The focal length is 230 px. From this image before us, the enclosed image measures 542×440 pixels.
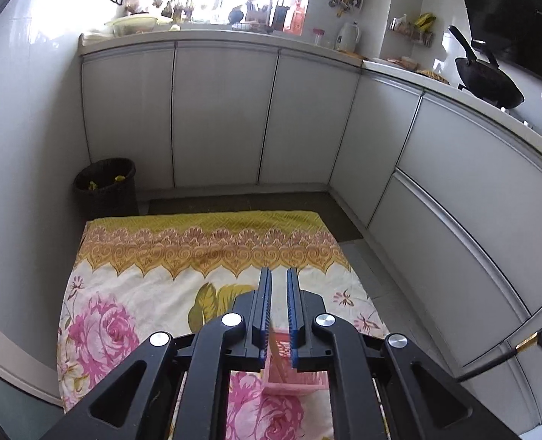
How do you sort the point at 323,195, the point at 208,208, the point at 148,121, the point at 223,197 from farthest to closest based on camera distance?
the point at 323,195
the point at 223,197
the point at 208,208
the point at 148,121

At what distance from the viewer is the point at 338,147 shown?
1.120m

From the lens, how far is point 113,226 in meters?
0.458

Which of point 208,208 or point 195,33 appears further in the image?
point 208,208

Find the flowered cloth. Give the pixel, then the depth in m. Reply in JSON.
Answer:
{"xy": [138, 284], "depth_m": 0.368}

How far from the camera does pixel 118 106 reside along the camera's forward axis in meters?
0.687

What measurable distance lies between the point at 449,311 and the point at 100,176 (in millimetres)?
1376

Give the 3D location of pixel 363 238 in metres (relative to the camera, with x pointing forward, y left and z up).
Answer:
(1.070, -0.448, -0.089)

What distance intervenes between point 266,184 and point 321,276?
2.526 feet

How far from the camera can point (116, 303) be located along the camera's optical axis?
326 mm

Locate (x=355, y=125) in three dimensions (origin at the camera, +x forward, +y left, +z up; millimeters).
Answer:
(979, -391, 445)

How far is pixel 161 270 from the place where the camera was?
40.2cm

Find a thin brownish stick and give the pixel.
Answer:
[270,338]

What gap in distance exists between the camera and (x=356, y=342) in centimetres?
6.5

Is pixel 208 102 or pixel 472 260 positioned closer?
pixel 472 260

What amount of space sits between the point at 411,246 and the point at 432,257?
106 millimetres

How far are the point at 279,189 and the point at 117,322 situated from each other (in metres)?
1.012

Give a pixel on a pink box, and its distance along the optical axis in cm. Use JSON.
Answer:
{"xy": [294, 380], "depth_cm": 22.2}

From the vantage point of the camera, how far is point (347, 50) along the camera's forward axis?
1116 millimetres

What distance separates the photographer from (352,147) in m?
1.029
